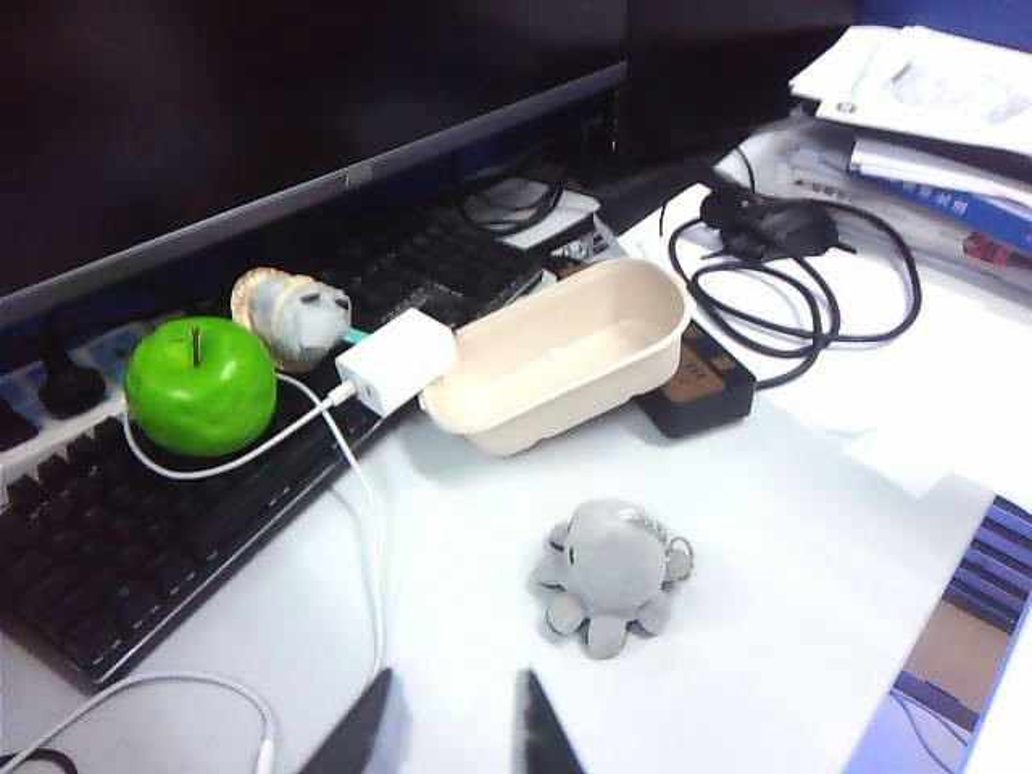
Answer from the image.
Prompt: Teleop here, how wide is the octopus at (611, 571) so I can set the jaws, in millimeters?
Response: 83 millimeters

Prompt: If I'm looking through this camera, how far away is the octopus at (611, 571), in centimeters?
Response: 38 centimeters

